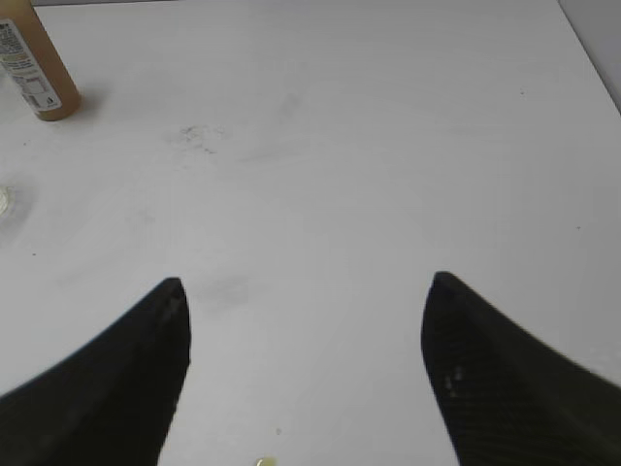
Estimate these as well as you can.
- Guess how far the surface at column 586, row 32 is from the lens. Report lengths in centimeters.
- I'd say 54.4 cm.
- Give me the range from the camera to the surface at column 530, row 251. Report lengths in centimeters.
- That's 38.7 cm.
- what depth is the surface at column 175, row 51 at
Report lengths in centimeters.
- About 57.5 cm.
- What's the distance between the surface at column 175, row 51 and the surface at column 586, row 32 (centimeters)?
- Roughly 47.7 cm in a straight line.
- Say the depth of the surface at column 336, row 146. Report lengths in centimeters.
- 46.9 cm or so.
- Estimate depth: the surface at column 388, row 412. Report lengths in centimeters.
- About 31.8 cm.
